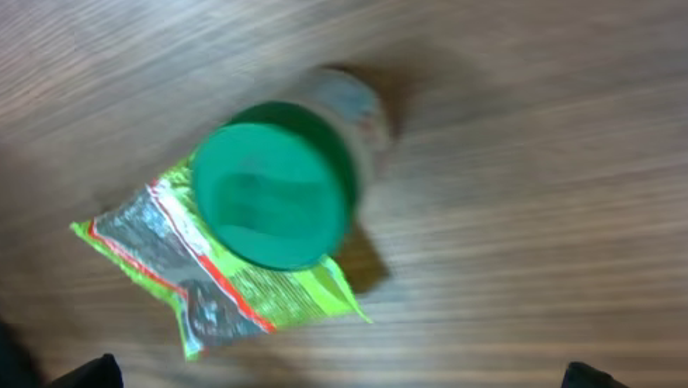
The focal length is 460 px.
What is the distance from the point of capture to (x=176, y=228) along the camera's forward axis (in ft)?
0.903

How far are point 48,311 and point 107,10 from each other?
1.018 feet

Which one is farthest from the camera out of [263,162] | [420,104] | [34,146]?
[34,146]

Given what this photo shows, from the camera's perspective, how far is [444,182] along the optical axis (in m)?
0.241

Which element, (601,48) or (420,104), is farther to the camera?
(420,104)

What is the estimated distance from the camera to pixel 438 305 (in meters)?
0.280

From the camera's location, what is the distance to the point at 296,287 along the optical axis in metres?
0.276

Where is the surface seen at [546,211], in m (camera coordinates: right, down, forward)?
(0.103, 0.009, 0.232)

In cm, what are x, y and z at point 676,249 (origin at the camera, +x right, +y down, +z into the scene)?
(16.2, 2.7, 22.0)

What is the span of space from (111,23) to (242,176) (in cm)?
15.5

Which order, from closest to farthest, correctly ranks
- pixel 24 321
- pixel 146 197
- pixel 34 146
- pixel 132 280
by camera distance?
pixel 146 197 < pixel 34 146 < pixel 132 280 < pixel 24 321

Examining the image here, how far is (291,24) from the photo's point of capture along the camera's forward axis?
229 millimetres

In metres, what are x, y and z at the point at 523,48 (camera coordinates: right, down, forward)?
(0.078, -0.063, 0.202)

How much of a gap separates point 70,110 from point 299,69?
169mm

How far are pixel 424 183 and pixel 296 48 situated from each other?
0.315 ft

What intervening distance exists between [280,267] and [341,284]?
0.083 m

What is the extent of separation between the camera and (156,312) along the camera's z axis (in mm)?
372

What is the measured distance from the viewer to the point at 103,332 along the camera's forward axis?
0.412 metres

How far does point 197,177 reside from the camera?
0.592ft

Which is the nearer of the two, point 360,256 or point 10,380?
point 360,256

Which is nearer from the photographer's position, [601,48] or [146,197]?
[601,48]

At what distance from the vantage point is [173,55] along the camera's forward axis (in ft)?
0.841

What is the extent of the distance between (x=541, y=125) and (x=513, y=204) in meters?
0.043
